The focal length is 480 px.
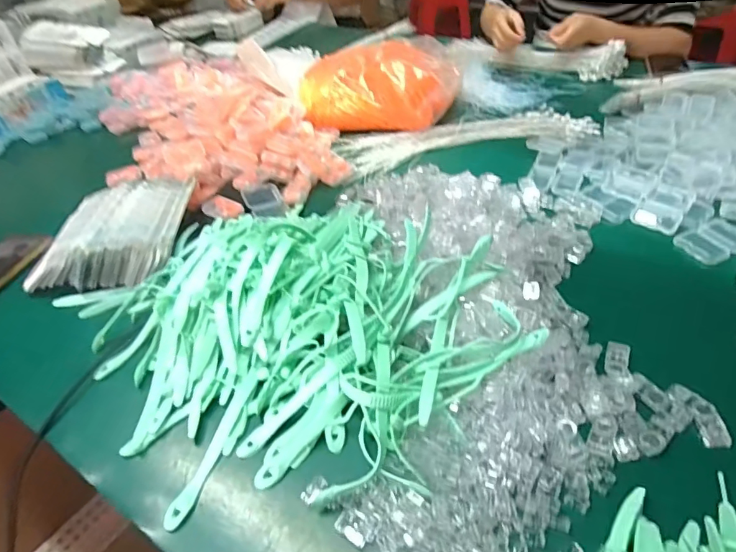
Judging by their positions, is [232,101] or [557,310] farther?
[232,101]

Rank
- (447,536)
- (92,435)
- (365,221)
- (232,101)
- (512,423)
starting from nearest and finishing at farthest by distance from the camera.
(447,536)
(512,423)
(92,435)
(365,221)
(232,101)

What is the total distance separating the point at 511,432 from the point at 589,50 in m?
0.93

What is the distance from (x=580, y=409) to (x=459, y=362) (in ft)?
0.38

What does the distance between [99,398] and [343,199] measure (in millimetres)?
396

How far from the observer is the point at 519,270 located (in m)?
0.51

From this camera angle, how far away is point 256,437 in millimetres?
439

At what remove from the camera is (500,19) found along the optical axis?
990 millimetres

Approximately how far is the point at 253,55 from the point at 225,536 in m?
0.78

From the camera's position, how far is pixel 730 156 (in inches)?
25.13

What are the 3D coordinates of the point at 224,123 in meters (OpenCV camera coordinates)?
(-0.237, -0.254, 0.804)

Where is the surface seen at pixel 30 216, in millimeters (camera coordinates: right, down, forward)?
(-760, -134, 1111)

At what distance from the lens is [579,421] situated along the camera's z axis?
0.41 m

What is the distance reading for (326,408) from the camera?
43.8 cm

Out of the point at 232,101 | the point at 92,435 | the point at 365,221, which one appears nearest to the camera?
the point at 92,435

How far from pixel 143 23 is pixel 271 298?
133.3 centimetres

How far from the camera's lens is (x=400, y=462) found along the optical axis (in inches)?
15.86

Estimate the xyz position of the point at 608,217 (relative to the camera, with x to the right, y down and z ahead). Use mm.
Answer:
(324, -78, 624)

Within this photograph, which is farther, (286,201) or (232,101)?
(232,101)

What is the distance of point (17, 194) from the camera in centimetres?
106.9

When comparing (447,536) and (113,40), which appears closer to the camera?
(447,536)

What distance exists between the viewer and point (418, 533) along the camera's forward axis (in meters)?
0.36

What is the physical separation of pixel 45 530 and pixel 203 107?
0.85 meters
